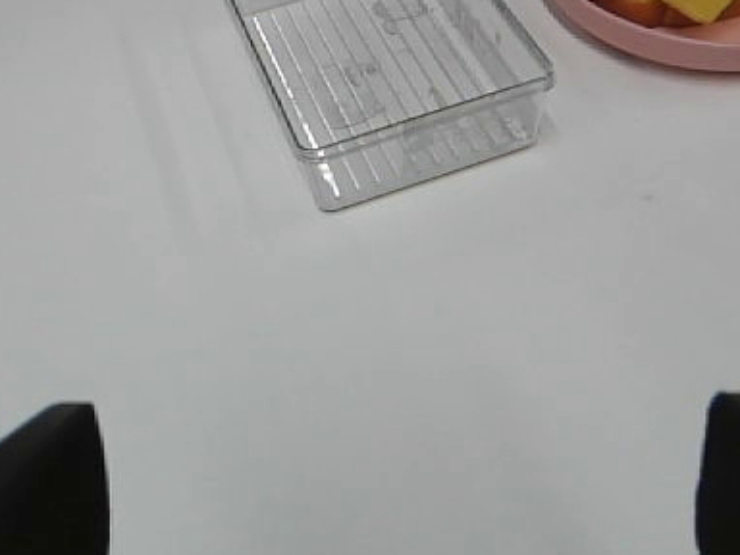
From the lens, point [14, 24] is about 59 centimeters away.
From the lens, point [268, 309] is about 44 centimeters away.
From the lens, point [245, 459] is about 40 centimeters away.
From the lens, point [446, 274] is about 45 centimeters away.
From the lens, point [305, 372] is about 42 centimeters away.
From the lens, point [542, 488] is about 38 centimeters away.
